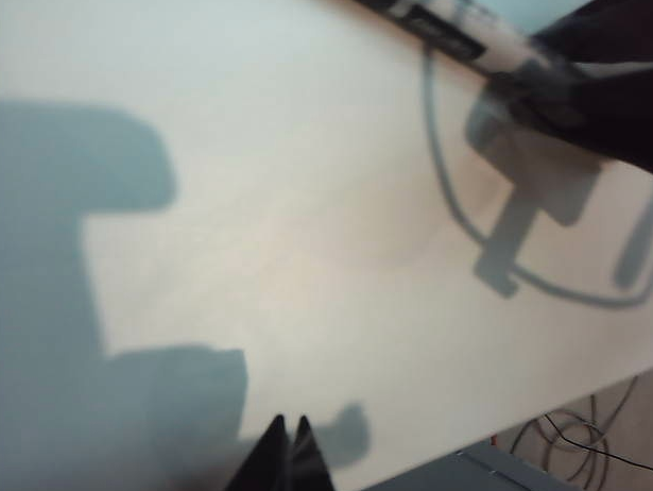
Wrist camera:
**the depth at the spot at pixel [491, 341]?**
6.7 inches

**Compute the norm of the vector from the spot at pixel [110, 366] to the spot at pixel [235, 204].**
2.1 inches

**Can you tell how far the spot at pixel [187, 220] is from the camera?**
5.3 inches

